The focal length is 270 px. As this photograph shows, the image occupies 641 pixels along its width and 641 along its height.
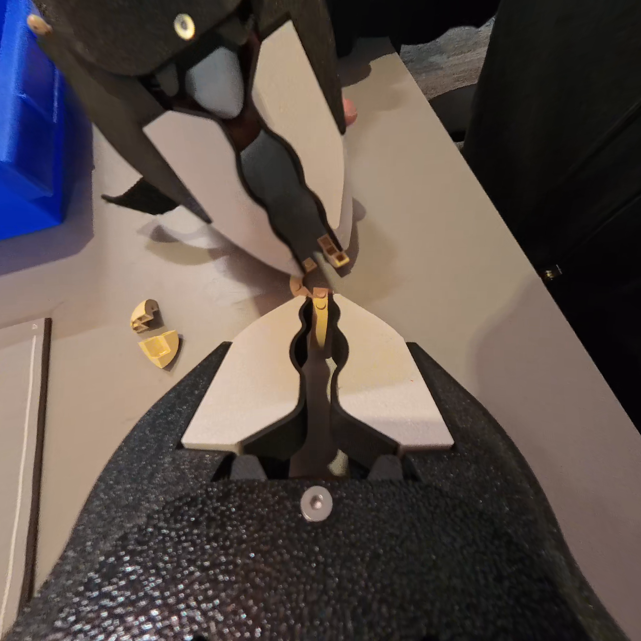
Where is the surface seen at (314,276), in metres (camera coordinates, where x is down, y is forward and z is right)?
(-0.028, 0.173, -0.004)

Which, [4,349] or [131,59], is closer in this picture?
[131,59]

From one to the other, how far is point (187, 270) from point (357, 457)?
0.159m

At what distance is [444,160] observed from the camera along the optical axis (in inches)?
7.93

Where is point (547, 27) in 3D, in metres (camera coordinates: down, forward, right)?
(-0.169, 0.155, 0.131)

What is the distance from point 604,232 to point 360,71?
229 millimetres

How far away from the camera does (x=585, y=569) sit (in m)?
0.119

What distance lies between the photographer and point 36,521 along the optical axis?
0.436ft

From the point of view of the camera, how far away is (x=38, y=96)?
0.179 meters

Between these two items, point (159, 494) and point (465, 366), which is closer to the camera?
point (159, 494)

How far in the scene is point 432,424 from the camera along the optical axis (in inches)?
2.65

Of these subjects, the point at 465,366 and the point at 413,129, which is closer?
the point at 465,366

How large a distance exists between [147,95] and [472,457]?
0.156m

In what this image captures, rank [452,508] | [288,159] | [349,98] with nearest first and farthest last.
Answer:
[452,508] < [288,159] < [349,98]

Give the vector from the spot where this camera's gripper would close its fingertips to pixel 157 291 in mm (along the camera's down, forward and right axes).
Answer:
(-8, 30, -104)

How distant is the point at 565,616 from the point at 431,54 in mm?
2152

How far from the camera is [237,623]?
0.121 ft

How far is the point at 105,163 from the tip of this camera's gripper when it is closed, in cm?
21.4

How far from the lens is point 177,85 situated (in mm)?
100

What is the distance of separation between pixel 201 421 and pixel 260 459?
1.8cm

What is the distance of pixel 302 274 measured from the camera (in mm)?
157

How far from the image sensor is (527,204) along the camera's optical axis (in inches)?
7.28

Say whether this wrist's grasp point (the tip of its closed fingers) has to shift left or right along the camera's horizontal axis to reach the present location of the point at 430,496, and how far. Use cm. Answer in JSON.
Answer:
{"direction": "right", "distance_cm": 2.1}

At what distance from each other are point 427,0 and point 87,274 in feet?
1.138

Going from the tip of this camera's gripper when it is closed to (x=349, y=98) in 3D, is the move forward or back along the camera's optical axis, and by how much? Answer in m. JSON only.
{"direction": "forward", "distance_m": 0.084}

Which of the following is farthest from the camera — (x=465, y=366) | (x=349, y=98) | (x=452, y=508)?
(x=349, y=98)

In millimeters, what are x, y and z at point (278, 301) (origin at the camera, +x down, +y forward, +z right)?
(-12, 168, -26)
